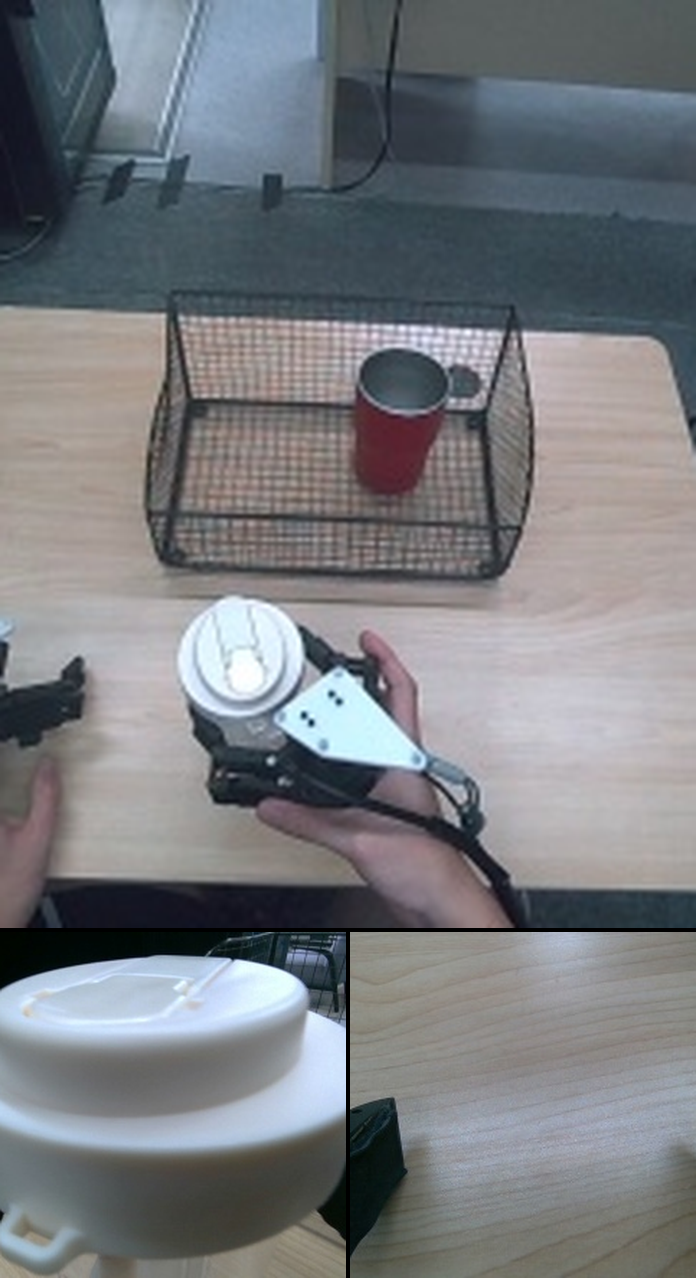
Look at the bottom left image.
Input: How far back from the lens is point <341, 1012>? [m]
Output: approx. 3.105 metres
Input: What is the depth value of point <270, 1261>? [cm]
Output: approx. 20.6 centimetres
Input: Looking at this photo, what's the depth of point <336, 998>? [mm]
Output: approx. 3180 millimetres
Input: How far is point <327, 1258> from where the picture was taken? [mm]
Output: approx. 211 millimetres
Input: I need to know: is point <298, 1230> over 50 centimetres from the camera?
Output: no
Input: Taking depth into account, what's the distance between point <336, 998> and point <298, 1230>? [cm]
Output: approx. 346.3 centimetres
